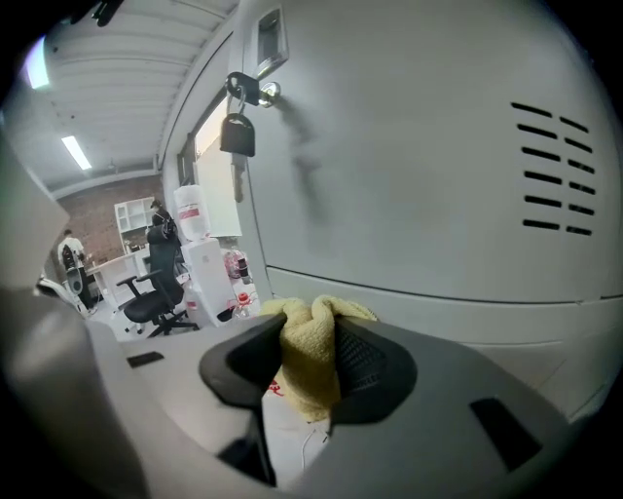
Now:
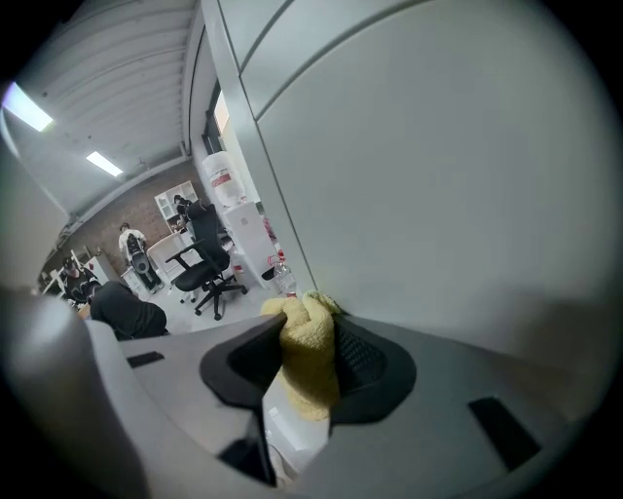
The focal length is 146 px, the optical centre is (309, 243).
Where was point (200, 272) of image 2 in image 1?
[153, 305]
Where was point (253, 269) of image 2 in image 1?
[208, 308]
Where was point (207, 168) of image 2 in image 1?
[178, 198]
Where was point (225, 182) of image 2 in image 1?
[192, 217]
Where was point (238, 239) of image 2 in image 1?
[196, 275]
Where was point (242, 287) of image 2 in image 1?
[195, 325]
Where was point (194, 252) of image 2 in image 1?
[147, 282]
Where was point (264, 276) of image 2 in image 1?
[219, 316]
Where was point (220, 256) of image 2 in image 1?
[174, 289]
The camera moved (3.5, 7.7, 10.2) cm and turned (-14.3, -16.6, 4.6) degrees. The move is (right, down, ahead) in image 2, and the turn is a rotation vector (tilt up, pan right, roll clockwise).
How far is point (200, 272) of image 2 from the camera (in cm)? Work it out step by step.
Match in image 1: (153, 305)
Lens distortion: too large to triangulate
Depth by eye ≈ 119.2 cm
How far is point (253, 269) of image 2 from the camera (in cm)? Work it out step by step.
Match in image 1: (208, 308)
Lens distortion: too large to triangulate
Depth by eye ≈ 136.7 cm
